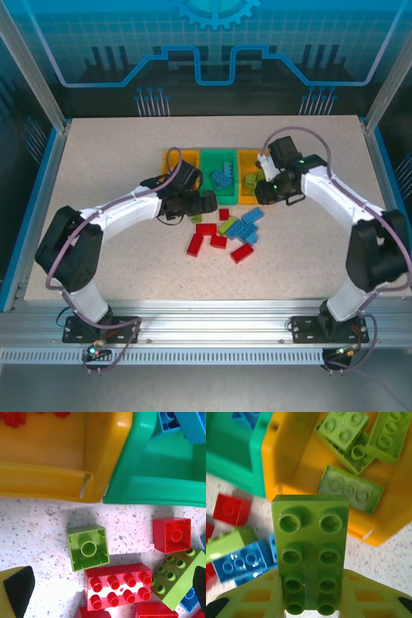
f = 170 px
Q: Work out how the tool tip must move in its own frame to touch the red eight-stud lego at (118, 585). Answer in millimeters. Reply in plain English.
A: My fingers reach the red eight-stud lego at (118, 585) once I move 4 millimeters to the right, 51 millimeters down and 36 millimeters forward.
Q: Work out how the tool tip must move in its own frame to touch the green container at (175, 485). Answer in millimeters. Reply in plain English.
A: My fingers reach the green container at (175, 485) once I move 49 millimeters to the right, 33 millimeters up and 63 millimeters forward.
Q: After going 20 millimeters forward, am I still short of the light green square lego at (88, 548)? Return a boolean.
A: true
